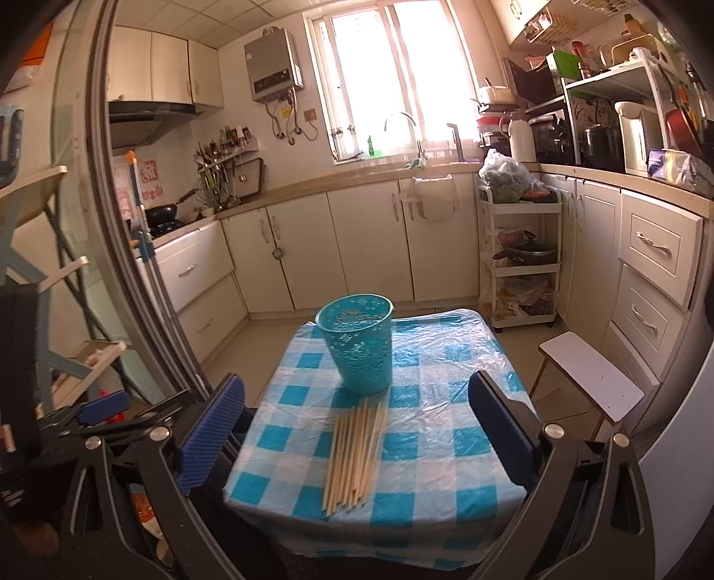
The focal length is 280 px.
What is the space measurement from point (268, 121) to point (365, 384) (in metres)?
1.97

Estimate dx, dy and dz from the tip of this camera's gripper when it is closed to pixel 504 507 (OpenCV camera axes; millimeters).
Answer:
(190, 232, 108)

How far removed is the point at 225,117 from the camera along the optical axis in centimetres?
163.1

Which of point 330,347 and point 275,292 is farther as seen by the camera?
point 275,292

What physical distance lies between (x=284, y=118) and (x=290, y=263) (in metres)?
1.09

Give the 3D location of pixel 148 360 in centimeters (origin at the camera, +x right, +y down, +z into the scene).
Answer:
(-45.7, 13.4, 46.2)

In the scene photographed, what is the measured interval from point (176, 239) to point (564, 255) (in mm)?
1866

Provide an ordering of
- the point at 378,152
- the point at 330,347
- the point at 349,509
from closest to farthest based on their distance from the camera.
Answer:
the point at 349,509 < the point at 330,347 < the point at 378,152

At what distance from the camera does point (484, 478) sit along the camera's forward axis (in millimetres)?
286

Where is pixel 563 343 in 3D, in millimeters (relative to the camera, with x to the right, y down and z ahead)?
(654, 141, 682)

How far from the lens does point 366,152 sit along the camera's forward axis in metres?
1.71

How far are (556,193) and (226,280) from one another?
73.05 inches

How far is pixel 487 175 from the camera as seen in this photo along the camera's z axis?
97.1 cm

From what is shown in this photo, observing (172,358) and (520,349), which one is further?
(520,349)

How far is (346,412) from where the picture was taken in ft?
1.54

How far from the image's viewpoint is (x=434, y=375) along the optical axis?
1.677 feet

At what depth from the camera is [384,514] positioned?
0.28 m

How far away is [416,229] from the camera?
4.343 ft

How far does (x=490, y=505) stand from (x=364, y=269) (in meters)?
1.32

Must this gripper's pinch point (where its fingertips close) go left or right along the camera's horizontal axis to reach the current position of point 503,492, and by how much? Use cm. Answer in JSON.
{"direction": "right", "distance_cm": 19.2}

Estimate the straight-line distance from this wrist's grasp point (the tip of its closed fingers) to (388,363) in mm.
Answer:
376

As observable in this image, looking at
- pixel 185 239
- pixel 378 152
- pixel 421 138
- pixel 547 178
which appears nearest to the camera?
pixel 547 178

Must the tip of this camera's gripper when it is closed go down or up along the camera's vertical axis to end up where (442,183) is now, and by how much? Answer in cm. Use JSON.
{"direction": "up", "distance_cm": 53.2}

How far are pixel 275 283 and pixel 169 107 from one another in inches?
53.38

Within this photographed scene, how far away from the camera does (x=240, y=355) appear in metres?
1.48

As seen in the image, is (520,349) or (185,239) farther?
(185,239)

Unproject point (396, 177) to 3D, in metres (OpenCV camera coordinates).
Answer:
(0.192, -0.587, 1.226)
